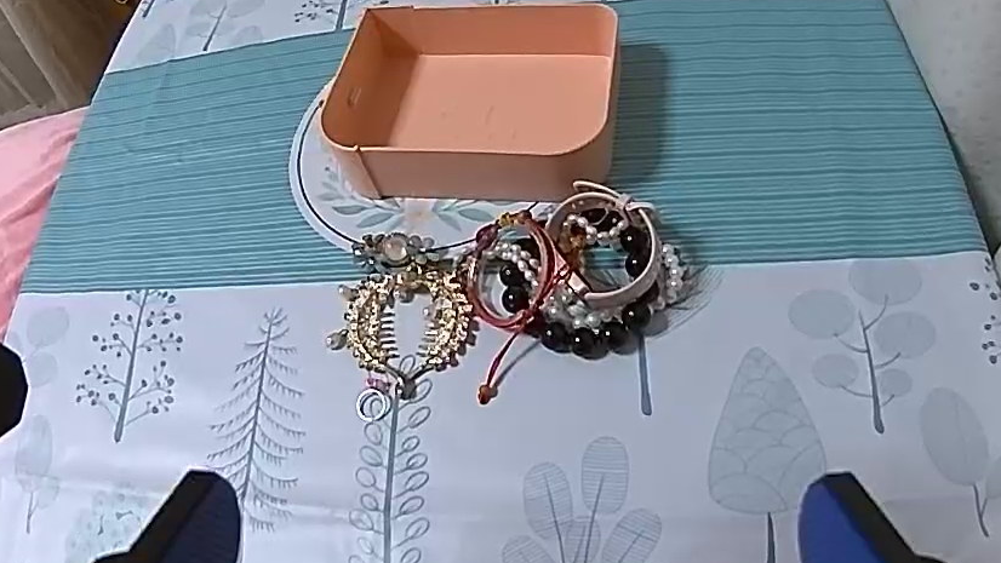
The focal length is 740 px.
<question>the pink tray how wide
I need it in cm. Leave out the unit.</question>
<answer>18.6</answer>
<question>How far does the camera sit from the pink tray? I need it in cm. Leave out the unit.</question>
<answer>49.2</answer>
